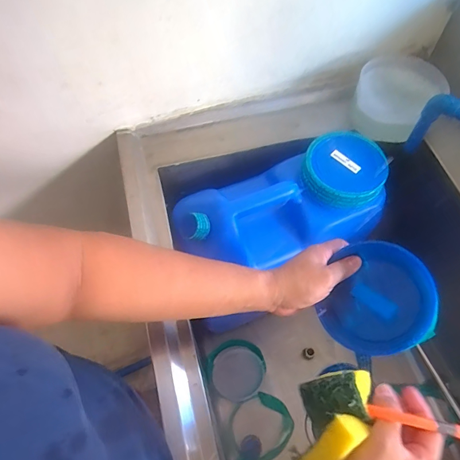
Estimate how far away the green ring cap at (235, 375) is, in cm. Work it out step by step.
Opposite edges: (235, 339), (235, 403)
Real span ≈ 14.0 cm
Apparent span = 403 - 339 = 64 px
Focal length ≈ 370 px
Depth = focal length × real span / apparent span = 370 × 14.0 / 64 = 80.9 cm
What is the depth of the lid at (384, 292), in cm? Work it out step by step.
Opposite edges: (315, 306), (438, 306)
Real span ≈ 13.8 cm
Apparent span = 438 - 315 = 123 px
Depth = focal length × real span / apparent span = 370 × 13.8 / 123 = 41.5 cm
